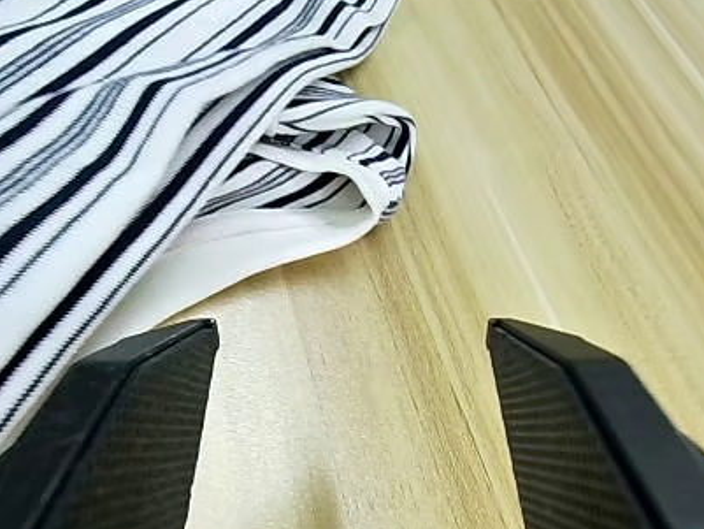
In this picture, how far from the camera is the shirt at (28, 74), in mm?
165 millimeters.
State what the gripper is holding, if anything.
The gripper is open and isn't holding anything.
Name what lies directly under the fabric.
a light wooden surface
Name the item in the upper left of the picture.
striped fabric, possibly a garment
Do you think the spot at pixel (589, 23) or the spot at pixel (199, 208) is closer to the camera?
The spot at pixel (199, 208).
